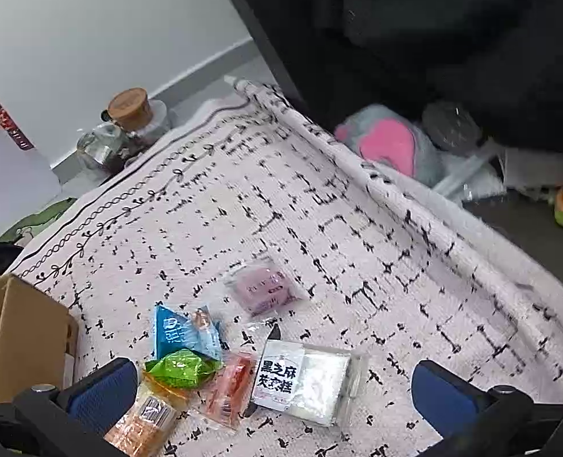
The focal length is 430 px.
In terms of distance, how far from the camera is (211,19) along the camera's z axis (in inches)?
52.32

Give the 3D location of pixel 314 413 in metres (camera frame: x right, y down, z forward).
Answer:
(0.022, 0.122, 0.264)

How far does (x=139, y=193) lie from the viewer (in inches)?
18.37

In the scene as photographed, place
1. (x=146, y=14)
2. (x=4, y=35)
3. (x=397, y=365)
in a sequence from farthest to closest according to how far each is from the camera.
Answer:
(x=146, y=14), (x=4, y=35), (x=397, y=365)

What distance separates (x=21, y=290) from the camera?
32.2 cm

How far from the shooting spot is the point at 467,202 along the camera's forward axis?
0.364 metres

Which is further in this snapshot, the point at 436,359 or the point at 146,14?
the point at 146,14

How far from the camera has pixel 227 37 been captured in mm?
1397

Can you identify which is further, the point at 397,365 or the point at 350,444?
the point at 397,365

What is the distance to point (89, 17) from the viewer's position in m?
1.111

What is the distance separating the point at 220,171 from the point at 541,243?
1.055 feet

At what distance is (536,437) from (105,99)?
148.0 centimetres

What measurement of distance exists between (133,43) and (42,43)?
11.77 inches

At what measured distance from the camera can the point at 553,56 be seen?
22.4 cm

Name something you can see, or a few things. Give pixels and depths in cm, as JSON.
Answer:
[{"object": "patterned cloth", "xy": [236, 201], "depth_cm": 41.6}, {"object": "white packet", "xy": [299, 380], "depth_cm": 27.4}, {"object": "blue packet", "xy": [179, 330], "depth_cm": 32.2}]

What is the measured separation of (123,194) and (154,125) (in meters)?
0.880

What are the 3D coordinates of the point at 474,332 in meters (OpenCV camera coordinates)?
(0.130, 0.068, 0.262)

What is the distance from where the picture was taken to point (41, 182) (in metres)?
1.414
